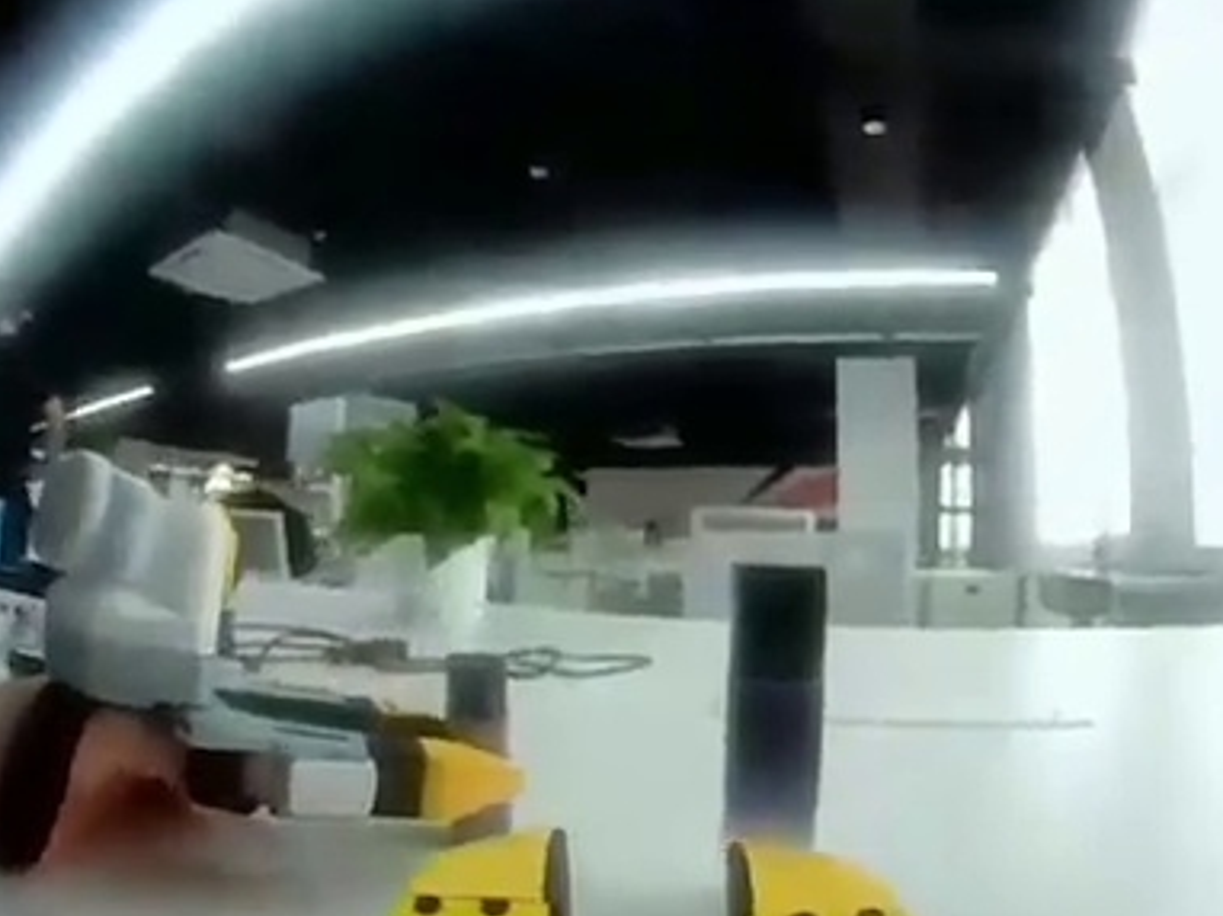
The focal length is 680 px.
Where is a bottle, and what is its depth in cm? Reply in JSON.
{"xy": [776, 687], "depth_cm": 19.9}
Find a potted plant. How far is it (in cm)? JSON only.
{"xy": [446, 494], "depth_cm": 84.0}
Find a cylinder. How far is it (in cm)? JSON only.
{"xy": [475, 696], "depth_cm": 25.3}
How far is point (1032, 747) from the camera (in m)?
0.38
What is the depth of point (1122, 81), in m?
1.77
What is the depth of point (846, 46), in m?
2.05
